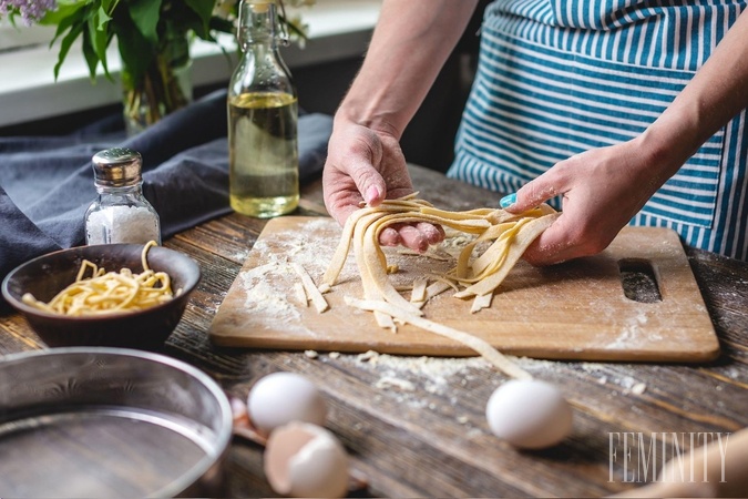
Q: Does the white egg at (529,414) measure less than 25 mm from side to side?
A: Nope.
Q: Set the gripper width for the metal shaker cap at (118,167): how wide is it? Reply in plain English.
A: From the image, the width of the metal shaker cap at (118,167) is estimated at 41 mm.
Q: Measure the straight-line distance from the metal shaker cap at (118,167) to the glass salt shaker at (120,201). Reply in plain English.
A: The glass salt shaker at (120,201) lies at a distance from the metal shaker cap at (118,167) of about 48 mm.
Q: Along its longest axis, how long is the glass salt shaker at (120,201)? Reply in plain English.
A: The overall length of the glass salt shaker at (120,201) works out to 81 mm.
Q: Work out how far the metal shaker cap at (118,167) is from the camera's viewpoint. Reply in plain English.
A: The metal shaker cap at (118,167) appears at a camera distance of 1099 mm.
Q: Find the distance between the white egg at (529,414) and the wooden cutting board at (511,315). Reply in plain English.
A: The actual distance between the white egg at (529,414) and the wooden cutting board at (511,315) is close to 196 mm.
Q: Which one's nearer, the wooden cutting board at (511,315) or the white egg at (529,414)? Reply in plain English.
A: Looking at the wooden cutting board at (511,315) and the white egg at (529,414), the camera sits closer to the white egg.
